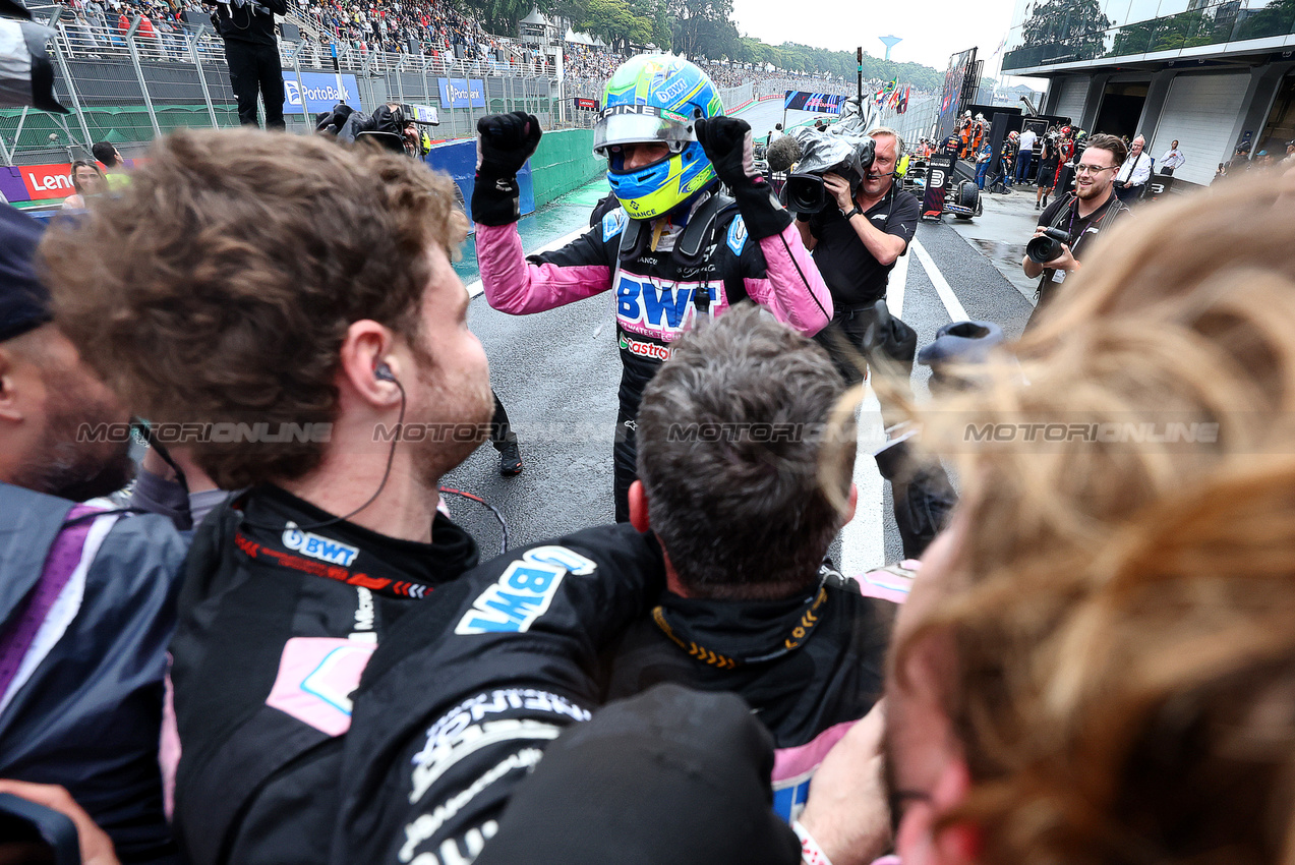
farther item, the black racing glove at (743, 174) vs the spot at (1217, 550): The black racing glove at (743, 174).
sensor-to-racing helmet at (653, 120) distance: 1.344 meters.
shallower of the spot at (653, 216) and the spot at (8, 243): The spot at (8, 243).
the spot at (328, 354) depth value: 0.762 meters.
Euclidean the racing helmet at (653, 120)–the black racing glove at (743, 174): 0.218 meters.
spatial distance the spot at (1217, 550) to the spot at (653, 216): 1.108 meters.
